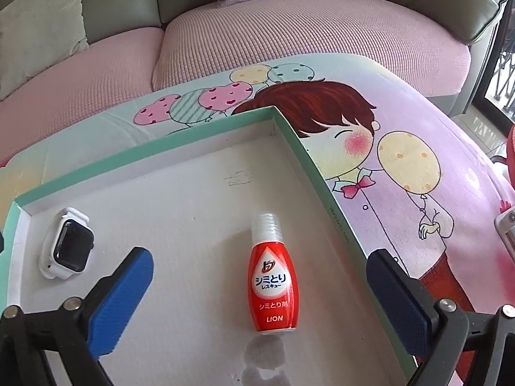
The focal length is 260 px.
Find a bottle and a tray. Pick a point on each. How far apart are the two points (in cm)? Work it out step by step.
Bottle: pixel (272, 280), depth ≈ 13.1 cm
Tray: pixel (184, 195), depth ≈ 19.8 cm
Difference in the image plane ≈ 7.7 cm
Depth difference = 19.8 − 13.1 = 6.7 cm
Distance = √(difference in the image plane² + depth difference²) = √(7.7² + 6.7²) = 10.2 cm
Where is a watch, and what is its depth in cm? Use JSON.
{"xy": [68, 242], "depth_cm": 14.8}
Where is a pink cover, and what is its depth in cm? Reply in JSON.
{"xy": [207, 40], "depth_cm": 42.5}
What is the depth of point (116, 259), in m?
0.167
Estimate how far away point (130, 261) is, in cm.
9.2
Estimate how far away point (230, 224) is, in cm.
17.8
